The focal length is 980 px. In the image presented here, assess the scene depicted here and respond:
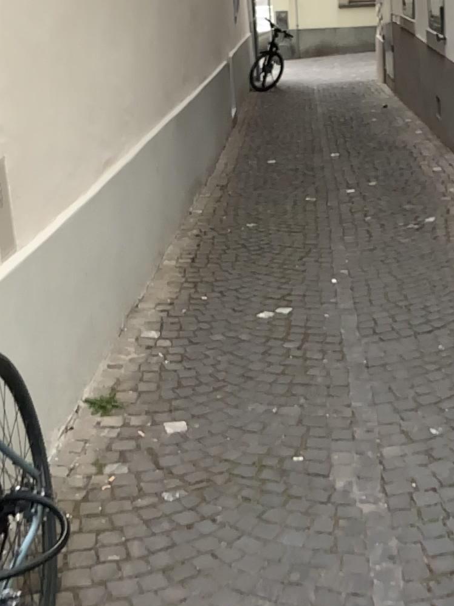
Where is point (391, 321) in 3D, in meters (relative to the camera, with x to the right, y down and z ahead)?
(0.74, 0.09, 4.39)

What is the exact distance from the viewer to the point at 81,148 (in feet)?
12.9

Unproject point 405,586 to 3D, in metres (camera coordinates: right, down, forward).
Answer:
(0.46, 0.72, 2.52)

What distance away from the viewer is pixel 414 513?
2.84 m

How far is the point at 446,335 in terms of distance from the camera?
4151 millimetres

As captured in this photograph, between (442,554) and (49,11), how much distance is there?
2291 mm

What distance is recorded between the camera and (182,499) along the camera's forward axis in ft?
9.80

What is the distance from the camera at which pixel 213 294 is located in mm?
4907

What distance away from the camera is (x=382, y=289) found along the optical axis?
481 cm

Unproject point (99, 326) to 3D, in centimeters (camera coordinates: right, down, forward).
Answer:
(-52, 9, 411)

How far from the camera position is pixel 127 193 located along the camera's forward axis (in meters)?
4.55

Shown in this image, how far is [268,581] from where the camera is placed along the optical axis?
101 inches

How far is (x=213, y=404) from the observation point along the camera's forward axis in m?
3.67
